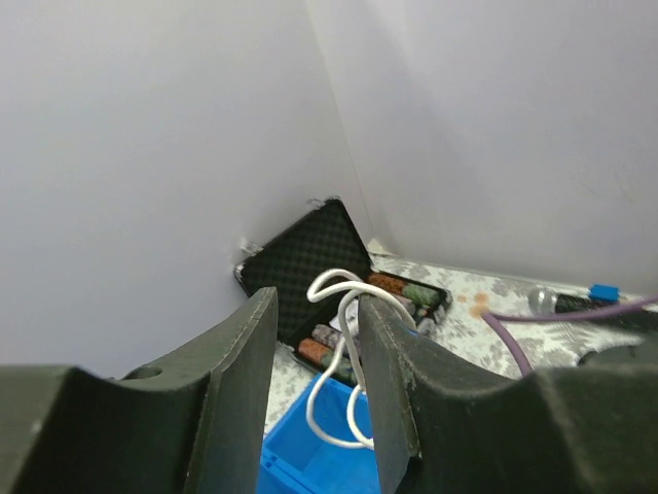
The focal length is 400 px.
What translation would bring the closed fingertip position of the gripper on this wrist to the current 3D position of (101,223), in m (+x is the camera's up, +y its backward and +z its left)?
(0.059, -0.462, 0.334)

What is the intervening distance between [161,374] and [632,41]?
71.9cm

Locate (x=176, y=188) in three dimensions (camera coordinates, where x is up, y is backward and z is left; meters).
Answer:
(0.107, -0.694, 0.249)

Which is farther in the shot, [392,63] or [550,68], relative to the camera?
[392,63]

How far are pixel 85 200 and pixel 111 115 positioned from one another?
132 millimetres

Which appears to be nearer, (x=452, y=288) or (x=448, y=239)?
(x=452, y=288)

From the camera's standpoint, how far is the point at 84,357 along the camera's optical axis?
61.5 centimetres

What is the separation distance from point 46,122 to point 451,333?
752 mm

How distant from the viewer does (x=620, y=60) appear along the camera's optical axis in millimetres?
560

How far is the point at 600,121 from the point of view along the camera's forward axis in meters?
0.62

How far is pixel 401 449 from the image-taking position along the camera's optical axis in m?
0.07

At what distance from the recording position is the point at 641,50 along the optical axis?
0.54 metres

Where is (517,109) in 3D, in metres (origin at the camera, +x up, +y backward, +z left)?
(0.244, -0.691, -0.340)

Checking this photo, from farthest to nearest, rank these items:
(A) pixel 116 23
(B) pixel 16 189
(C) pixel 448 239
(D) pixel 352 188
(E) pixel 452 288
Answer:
(D) pixel 352 188
(C) pixel 448 239
(E) pixel 452 288
(A) pixel 116 23
(B) pixel 16 189

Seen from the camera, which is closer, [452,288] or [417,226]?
[452,288]

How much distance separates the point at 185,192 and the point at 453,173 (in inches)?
21.27

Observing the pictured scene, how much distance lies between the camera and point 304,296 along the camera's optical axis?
87.8 cm

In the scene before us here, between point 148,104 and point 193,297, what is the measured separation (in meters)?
0.34

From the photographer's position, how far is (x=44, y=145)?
544 mm

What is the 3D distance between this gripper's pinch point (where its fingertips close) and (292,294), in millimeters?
717

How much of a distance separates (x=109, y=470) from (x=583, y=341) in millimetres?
801

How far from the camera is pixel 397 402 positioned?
7.4 cm

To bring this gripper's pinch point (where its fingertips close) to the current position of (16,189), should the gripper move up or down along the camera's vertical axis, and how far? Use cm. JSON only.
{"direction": "up", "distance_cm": 9.9}

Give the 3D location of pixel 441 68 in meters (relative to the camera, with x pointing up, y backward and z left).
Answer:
(0.335, -0.737, -0.222)

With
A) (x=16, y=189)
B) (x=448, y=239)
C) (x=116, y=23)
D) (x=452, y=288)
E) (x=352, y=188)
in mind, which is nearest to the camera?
(x=16, y=189)

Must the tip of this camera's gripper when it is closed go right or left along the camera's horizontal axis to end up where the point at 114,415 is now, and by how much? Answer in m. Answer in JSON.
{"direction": "left", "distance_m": 0.019}

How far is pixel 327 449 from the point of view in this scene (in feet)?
2.18
